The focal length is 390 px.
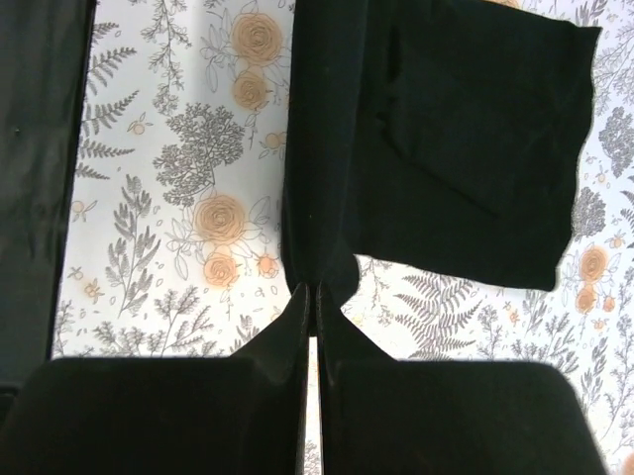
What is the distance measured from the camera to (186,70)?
29.5cm

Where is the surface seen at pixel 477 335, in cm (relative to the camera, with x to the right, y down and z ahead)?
(16.7, 9.8, 40.3)

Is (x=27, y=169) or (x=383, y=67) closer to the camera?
(x=27, y=169)

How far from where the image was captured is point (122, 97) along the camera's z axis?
28.5 centimetres

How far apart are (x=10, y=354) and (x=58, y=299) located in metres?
0.05

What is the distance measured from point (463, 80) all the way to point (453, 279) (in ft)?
0.62

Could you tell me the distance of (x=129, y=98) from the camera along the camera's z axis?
287 mm

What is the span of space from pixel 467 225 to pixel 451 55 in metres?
0.16

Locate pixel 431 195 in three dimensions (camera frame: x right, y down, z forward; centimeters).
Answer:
(10.6, -4.3, 36.1)

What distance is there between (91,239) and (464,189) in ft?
1.06

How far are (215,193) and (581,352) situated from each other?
44.5 cm

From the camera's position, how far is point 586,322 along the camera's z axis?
0.45 metres

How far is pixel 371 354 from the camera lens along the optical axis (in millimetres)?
84

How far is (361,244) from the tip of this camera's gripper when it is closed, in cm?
20.5

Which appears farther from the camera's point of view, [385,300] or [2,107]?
[385,300]

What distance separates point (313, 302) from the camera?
0.12 metres

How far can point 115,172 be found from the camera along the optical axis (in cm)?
29.0

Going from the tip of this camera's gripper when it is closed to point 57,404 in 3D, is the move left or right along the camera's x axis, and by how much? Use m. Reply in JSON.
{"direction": "left", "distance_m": 0.020}

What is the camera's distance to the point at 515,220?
0.39 meters

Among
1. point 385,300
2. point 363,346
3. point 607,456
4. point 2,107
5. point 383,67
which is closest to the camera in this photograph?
point 363,346

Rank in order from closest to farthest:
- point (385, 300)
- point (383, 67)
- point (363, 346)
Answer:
1. point (363, 346)
2. point (383, 67)
3. point (385, 300)

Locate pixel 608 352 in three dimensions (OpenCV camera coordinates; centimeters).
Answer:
(34.9, 13.3, 46.1)

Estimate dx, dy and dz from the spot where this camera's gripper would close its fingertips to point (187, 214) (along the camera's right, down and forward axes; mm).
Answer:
(-101, -41, 159)

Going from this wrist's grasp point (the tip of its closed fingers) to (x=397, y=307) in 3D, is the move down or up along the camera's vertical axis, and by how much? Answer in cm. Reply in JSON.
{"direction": "down", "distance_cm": 4.3}

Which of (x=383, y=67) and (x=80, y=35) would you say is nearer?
(x=80, y=35)

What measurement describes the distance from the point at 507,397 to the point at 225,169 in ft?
0.99

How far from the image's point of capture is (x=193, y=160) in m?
0.30
